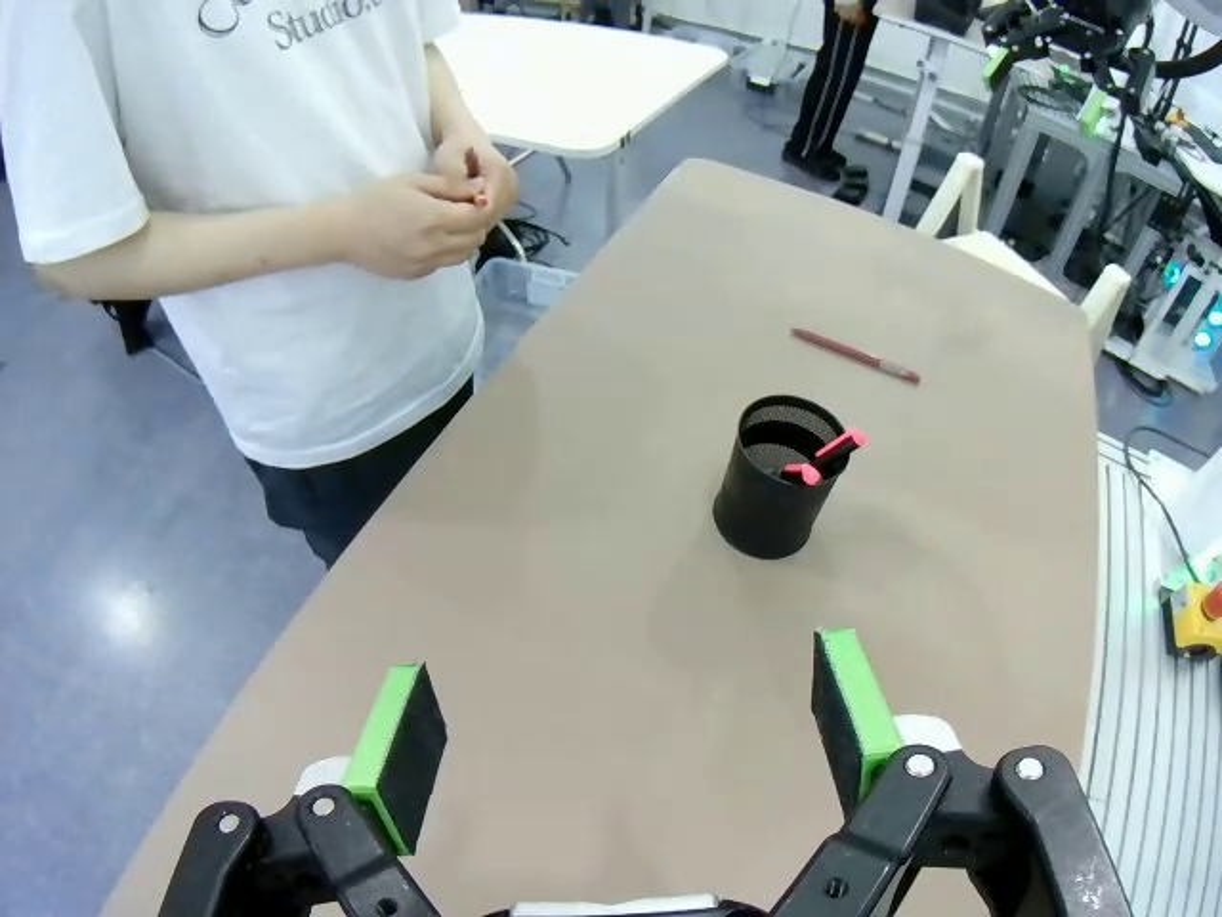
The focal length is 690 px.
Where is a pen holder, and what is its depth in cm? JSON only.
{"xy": [781, 484], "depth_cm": 46.1}
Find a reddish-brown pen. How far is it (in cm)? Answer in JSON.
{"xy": [858, 356], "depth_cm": 67.5}
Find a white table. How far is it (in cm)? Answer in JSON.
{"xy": [575, 79], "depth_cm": 108.9}
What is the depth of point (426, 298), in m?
0.64
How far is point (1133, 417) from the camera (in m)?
1.96
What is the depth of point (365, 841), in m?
0.09
